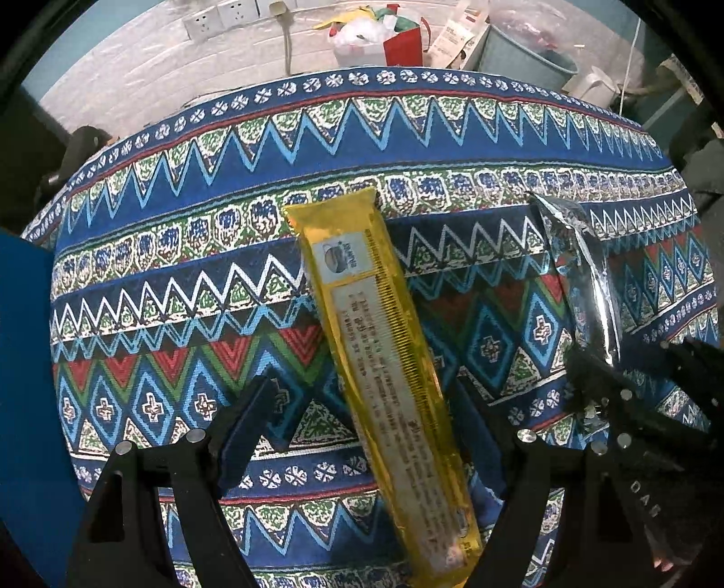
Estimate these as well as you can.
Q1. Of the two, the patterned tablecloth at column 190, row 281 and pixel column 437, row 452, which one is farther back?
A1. The patterned tablecloth at column 190, row 281

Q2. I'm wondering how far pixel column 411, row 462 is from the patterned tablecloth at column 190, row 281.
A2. 0.129 meters

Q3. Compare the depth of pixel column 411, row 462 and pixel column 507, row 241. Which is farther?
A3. Pixel column 507, row 241

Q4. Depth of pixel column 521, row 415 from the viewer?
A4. 0.123 meters

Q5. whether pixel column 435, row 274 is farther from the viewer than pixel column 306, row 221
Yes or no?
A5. Yes

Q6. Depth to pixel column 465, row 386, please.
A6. 0.099 meters

